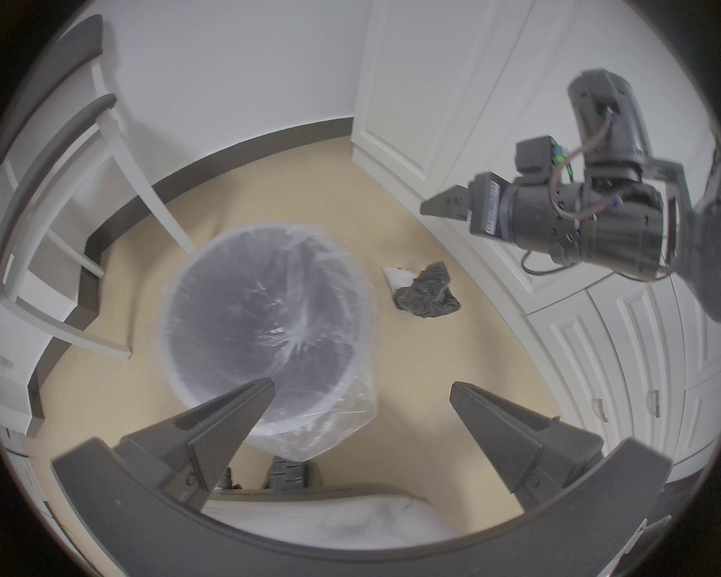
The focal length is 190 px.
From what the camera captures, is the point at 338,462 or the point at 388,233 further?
the point at 388,233

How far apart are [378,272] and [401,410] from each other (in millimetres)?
332

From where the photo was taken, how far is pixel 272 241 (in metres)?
0.226

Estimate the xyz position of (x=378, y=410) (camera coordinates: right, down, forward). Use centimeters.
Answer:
(3.8, 25.6, 36.3)

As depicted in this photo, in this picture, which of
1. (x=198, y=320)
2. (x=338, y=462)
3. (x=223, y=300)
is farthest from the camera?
(x=338, y=462)

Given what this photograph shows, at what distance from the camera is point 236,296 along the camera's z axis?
0.796 feet

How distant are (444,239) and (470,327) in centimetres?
27.1

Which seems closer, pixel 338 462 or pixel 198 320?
pixel 198 320

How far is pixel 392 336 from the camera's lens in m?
0.434

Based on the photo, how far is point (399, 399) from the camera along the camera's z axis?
0.379 meters

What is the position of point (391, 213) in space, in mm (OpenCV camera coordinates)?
(101, -242, 596)

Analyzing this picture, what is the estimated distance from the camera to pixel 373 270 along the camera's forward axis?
1.631ft

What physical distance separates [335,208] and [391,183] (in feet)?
0.711

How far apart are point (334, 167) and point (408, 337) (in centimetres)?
64.6

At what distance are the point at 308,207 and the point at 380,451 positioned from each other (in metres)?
0.656

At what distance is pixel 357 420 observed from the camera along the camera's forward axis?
349mm

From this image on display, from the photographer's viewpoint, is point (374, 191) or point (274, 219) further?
point (374, 191)

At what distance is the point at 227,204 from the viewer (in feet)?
1.700

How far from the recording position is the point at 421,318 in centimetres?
46.3

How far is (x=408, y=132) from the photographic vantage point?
1.401ft

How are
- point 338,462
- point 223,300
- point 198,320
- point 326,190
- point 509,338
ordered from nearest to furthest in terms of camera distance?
1. point 198,320
2. point 223,300
3. point 338,462
4. point 509,338
5. point 326,190

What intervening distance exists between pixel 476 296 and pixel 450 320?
0.132m

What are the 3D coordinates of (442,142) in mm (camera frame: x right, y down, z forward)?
(195, -348, 371)
